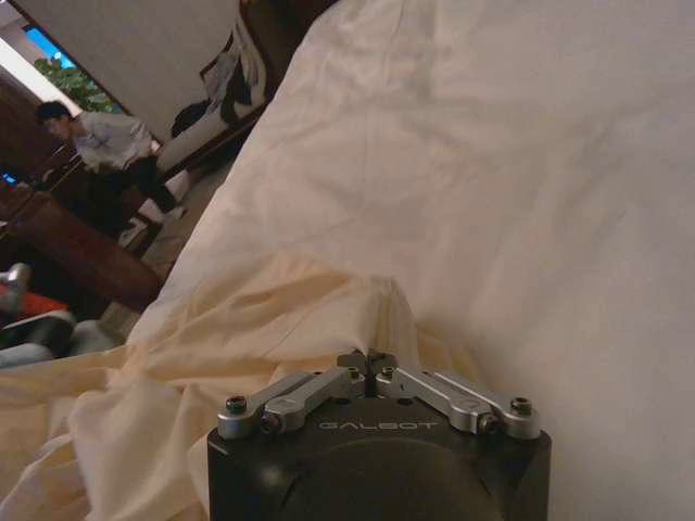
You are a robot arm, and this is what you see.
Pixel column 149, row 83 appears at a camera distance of 153.8 in.
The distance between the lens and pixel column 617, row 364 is 8.6 in.
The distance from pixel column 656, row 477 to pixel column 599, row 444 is 0.9 in.
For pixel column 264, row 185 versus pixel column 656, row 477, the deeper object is pixel column 264, row 185.
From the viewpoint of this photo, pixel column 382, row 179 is 19.5 in away.
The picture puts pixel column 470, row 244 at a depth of 13.1 in.
